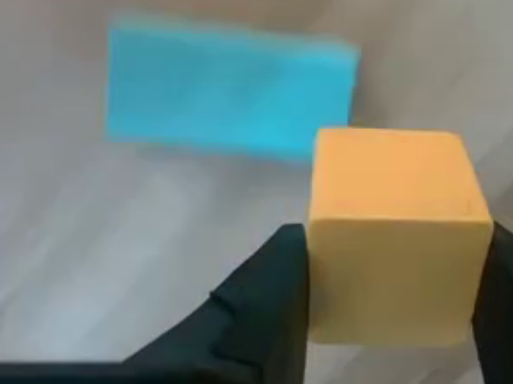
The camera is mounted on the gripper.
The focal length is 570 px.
### How much is the width of the orange block at pixel (399, 236)? In centimetres, please. No need to be exact.
3

### Along whichever side is longest, how long is the orange block at pixel (399, 236)? In centimetres, please. No need to be exact.
4

